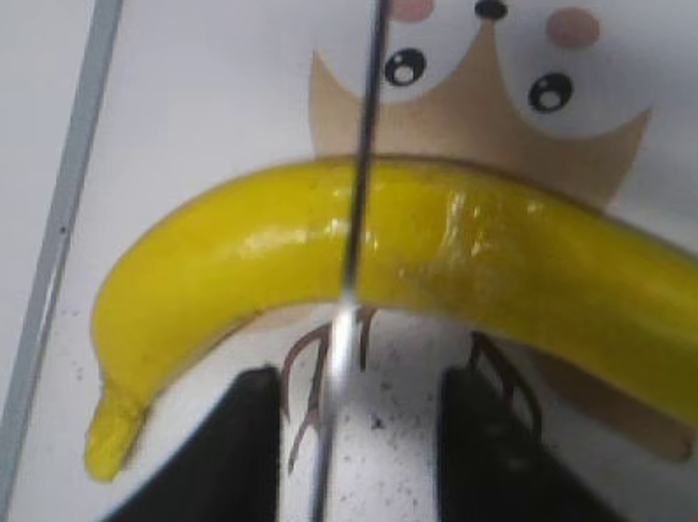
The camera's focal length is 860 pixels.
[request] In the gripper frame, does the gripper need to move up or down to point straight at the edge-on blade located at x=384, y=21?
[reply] Up.
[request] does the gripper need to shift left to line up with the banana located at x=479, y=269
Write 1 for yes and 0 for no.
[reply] 0
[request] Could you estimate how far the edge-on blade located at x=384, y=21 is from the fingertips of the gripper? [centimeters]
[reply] 13.5 centimeters.
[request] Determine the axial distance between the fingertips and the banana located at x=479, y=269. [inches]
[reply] 2.8 inches.
